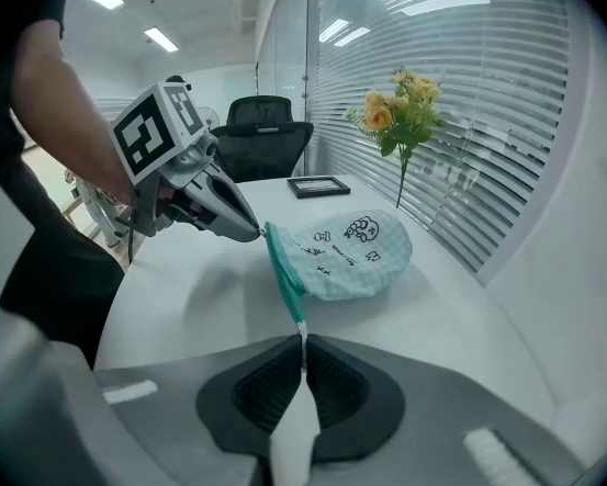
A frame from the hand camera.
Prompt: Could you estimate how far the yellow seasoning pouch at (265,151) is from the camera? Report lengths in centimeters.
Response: yellow seasoning pouch not found

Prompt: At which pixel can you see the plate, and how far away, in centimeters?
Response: plate not found

Prompt: Estimate how far from the lens the pouch at (355,252) is. Report lengths in centimeters.
Response: 19.4

Prompt: Depth estimate for point (359,151), please. Report lengths in centimeters.
Response: 56.8

